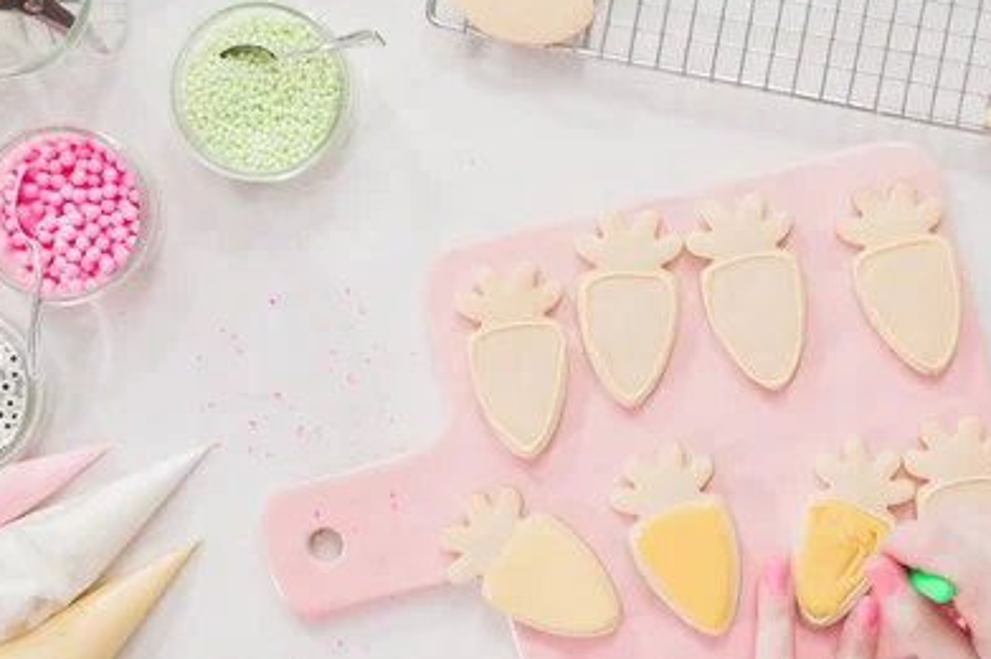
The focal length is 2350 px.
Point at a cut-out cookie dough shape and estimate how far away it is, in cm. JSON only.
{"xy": [754, 290], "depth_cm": 114.6}
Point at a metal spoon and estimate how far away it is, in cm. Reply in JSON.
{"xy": [310, 51], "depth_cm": 112.1}
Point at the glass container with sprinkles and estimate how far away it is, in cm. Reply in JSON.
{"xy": [262, 95], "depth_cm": 113.1}
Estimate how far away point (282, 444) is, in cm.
115.9
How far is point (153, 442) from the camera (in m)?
1.16
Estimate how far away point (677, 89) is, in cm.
116.4
